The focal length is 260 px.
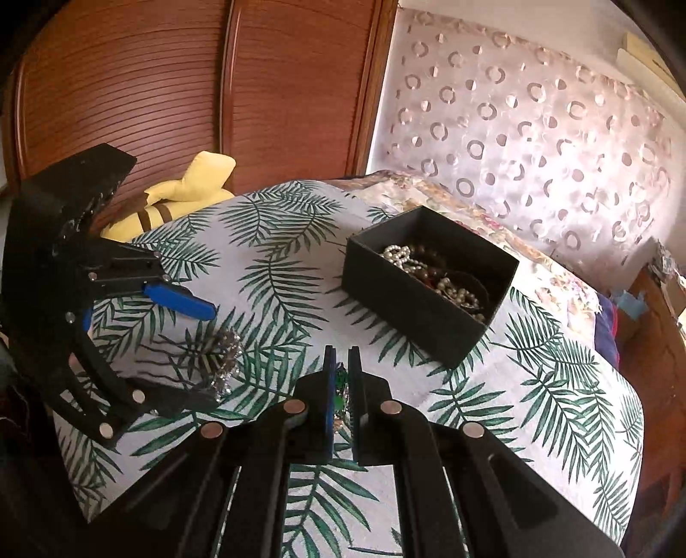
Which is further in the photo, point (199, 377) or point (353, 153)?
point (353, 153)

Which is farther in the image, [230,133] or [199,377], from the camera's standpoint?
[230,133]

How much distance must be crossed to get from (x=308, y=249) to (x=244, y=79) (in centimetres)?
78.3

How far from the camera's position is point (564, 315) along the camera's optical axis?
2.354ft

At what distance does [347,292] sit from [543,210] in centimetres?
195.0

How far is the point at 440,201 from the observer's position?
120.9cm

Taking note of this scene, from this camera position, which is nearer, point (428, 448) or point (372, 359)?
point (428, 448)

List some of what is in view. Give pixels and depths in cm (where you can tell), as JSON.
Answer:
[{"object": "black box", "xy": [429, 283]}, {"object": "yellow plush toy", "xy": [179, 202], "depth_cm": 52.4}, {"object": "patterned curtain", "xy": [536, 120], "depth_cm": 114.4}, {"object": "wooden cabinet", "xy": [192, 86], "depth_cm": 53.5}]

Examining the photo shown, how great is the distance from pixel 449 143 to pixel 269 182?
1490 mm

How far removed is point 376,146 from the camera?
2104 millimetres

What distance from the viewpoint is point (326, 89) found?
0.893 m

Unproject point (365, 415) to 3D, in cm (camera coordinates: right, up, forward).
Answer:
(0.8, -4.0, 7.7)

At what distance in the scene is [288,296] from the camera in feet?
0.769

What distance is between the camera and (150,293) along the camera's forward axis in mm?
156

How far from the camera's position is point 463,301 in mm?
233

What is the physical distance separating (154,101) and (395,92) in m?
1.922

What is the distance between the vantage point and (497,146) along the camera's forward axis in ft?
4.757

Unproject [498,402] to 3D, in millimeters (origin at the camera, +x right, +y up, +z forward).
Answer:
(127, -91, 172)
